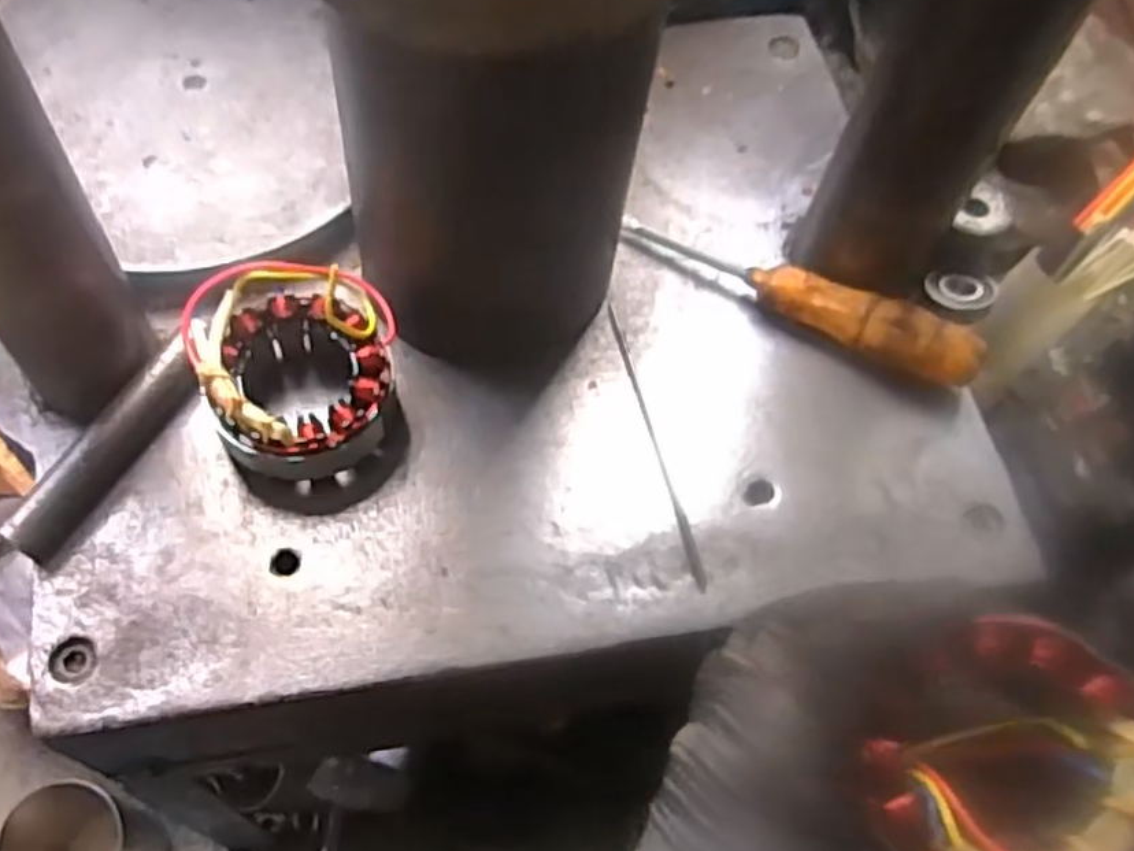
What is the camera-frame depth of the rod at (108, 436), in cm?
44.2
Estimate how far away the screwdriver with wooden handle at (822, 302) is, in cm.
46.9
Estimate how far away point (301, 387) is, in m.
0.411
